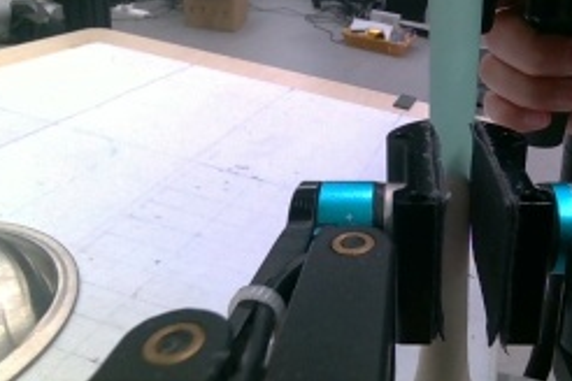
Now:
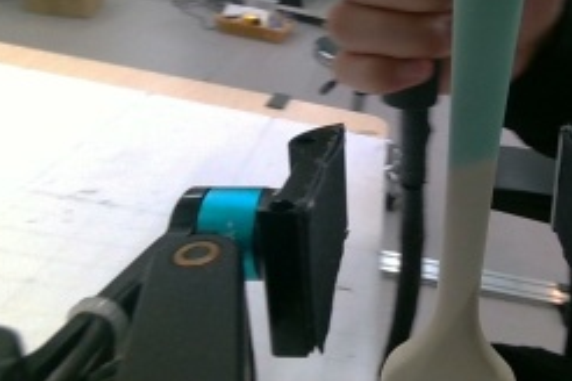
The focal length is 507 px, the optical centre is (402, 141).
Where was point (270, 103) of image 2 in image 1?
[397, 103]
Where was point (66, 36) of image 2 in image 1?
[216, 47]
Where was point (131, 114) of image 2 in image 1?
[277, 106]
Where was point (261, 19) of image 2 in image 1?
[385, 33]
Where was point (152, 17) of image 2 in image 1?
[287, 31]
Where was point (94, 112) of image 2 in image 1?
[247, 102]
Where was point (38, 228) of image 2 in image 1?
[203, 194]
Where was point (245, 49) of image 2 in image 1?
[368, 62]
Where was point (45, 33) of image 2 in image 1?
[199, 44]
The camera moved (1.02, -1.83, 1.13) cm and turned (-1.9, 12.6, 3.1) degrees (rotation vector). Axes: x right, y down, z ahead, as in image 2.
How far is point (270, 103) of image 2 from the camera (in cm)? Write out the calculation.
Match in image 1: (397, 103)
Lens distortion: small
Without the rotation = (397, 103) rotated by (1.9, -12.6, -3.1) degrees = (281, 88)
Shift in y = 88 - 103 = -15 px
Pixels from centre = 88 - 141 = -53 px
Depth = (focal length × move down - pixels from centre × move ahead) / shift = (507 × (-1.83) - (-53) × 1.13) / (-15) = (-927.81 - (-59.89)) / (-15) = -867.92 / (-15) = 57.9 cm
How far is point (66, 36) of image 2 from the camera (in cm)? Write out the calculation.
Match in image 1: (216, 47)
Lens distortion: small
Without the rotation = (216, 47) rotated by (1.9, -12.6, -3.1) degrees = (68, 32)
Shift in y = 32 - 36 = -4 px, too small to triangulate
Estimated depth ≈ 231.1 cm
